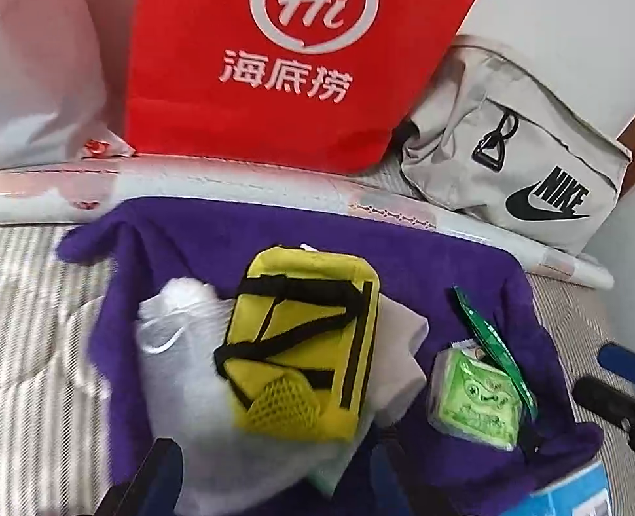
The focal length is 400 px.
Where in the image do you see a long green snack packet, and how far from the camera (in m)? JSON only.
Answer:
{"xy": [487, 336], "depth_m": 0.283}

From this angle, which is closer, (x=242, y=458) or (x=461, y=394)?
(x=242, y=458)

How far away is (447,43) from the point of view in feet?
0.905

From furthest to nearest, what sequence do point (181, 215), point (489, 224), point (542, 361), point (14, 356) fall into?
point (489, 224) → point (542, 361) → point (181, 215) → point (14, 356)

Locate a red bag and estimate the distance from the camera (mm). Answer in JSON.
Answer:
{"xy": [297, 21], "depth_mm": 243}

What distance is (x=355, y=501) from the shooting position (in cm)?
18.8

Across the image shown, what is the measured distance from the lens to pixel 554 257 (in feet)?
1.349

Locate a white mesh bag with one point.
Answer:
(186,394)

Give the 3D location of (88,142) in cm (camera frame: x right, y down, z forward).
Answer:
(-16.7, -9.7, 26.2)

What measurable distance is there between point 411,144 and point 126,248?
29.3cm

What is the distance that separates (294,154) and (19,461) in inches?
11.78

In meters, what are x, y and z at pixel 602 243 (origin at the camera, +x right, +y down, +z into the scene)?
(0.530, -0.058, 0.615)

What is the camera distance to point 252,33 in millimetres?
245

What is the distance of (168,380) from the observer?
18.0 centimetres

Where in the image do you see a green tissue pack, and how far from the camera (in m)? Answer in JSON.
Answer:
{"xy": [472, 394], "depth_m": 0.241}

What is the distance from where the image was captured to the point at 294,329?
19.5cm

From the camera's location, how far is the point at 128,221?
8.27 inches

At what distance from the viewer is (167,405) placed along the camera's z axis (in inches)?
6.84

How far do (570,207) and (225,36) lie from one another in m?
0.390

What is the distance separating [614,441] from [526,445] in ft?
0.658

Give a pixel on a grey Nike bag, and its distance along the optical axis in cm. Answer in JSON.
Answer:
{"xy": [512, 171], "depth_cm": 35.9}

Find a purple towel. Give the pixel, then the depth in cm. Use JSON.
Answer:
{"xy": [436, 266], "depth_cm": 31.6}

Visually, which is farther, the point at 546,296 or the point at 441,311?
the point at 546,296
